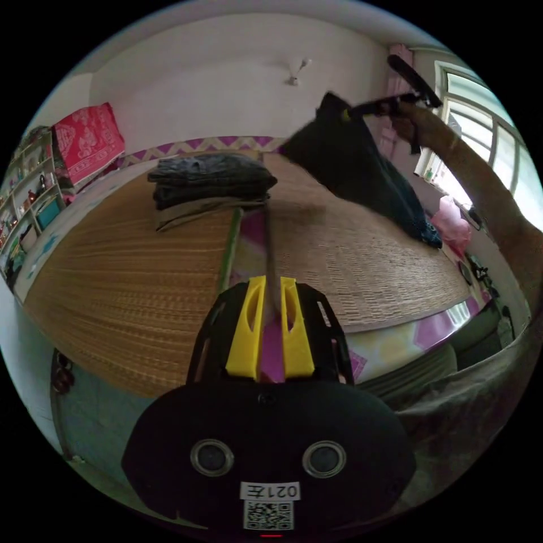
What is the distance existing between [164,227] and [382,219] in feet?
2.728

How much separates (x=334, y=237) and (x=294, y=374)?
44.6cm

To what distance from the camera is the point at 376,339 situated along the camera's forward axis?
0.262 m

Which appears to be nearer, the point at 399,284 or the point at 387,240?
the point at 399,284

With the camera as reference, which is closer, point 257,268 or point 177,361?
point 177,361

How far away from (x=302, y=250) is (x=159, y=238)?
371 millimetres

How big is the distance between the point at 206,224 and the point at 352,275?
1.290ft

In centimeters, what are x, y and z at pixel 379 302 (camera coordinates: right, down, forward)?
(23.6, 5.8, 31.3)

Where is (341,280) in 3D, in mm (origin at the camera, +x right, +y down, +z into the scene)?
(151, 8, 340)

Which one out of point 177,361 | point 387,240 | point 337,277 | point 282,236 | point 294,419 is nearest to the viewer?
point 294,419

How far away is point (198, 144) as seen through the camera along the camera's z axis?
4.330 ft

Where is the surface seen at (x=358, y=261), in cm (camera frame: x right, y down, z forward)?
(22.5, -4.1, 39.2)

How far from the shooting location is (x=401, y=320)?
0.287m

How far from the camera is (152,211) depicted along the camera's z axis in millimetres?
437

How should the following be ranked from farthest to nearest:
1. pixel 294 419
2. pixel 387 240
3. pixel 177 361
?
pixel 387 240 > pixel 177 361 > pixel 294 419

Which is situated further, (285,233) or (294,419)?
(285,233)

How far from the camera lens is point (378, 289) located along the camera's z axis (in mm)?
338

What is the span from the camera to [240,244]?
0.397 meters

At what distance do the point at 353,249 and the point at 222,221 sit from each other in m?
0.374

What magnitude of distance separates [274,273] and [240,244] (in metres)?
0.135

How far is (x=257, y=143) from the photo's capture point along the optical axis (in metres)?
1.427

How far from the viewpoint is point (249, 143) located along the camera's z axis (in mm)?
1412

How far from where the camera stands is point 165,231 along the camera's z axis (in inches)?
14.45
